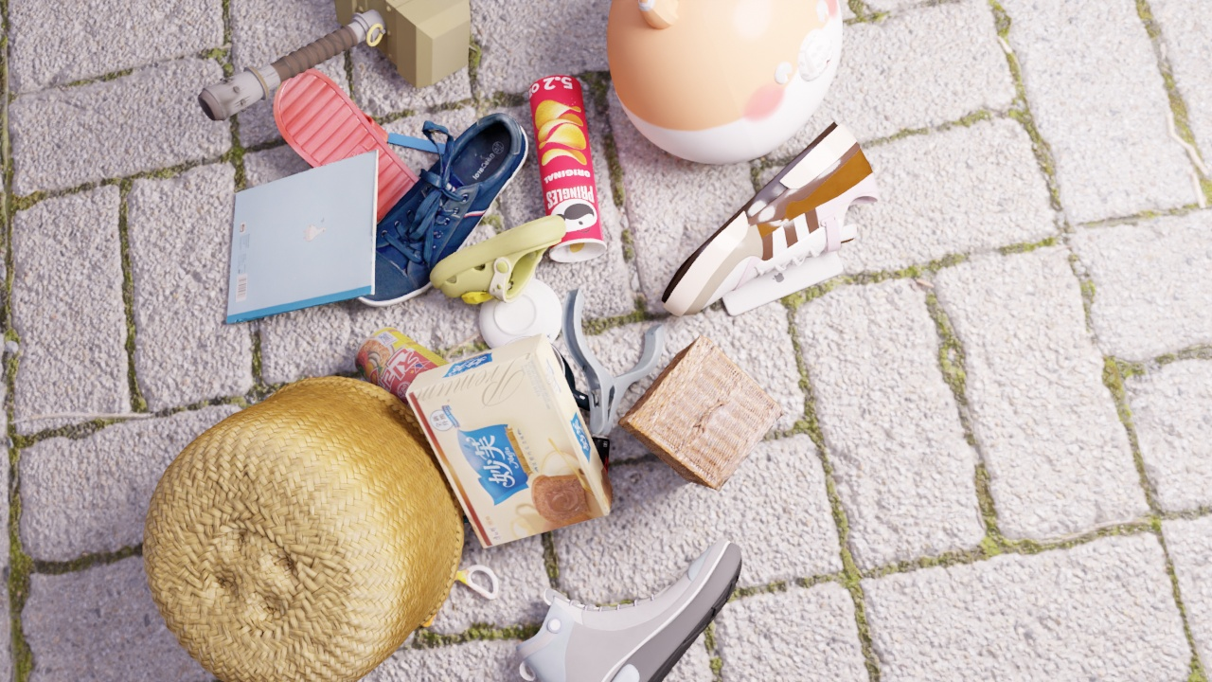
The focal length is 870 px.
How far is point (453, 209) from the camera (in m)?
0.976
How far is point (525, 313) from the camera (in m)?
1.047
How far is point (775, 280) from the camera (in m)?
1.036
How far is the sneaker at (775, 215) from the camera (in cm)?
100.8
